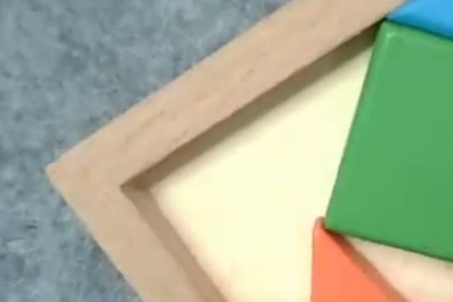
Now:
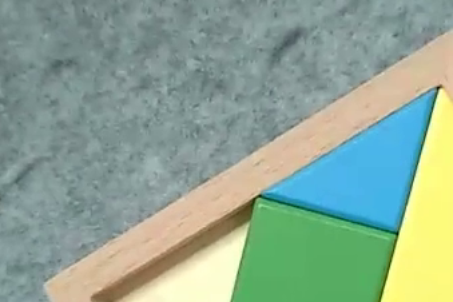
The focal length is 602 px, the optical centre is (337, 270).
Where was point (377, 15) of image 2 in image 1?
out of view
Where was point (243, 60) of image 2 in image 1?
out of view
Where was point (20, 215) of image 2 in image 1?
out of view
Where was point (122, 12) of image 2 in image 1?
out of view
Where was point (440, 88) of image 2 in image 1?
out of view
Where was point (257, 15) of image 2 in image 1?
out of view
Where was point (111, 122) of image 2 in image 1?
out of view
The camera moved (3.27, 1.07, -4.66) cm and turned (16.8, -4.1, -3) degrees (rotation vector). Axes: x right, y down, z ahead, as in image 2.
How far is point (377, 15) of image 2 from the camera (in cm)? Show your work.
In image 1: out of view, so can't triangulate
Estimated depth ≈ 14.9 cm
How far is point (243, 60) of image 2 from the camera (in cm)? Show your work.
In image 1: out of view, so can't triangulate
Estimated depth ≈ 15.4 cm
